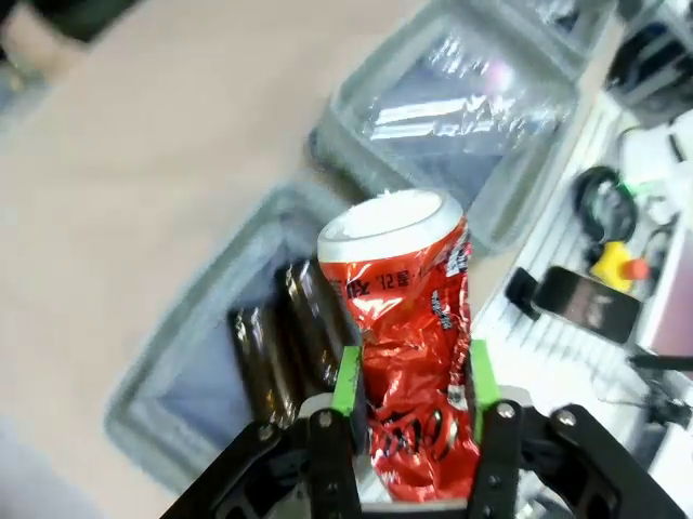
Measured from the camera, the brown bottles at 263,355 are 0.340 m away.
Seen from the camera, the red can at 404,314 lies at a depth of 0.133 m.
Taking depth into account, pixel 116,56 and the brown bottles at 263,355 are 0.410 m apart.
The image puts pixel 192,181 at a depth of 0.390 m.
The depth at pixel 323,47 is 0.434 m.
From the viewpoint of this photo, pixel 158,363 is 0.345 m away.
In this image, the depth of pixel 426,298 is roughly 0.132 m.
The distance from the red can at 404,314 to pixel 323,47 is 0.419 m.
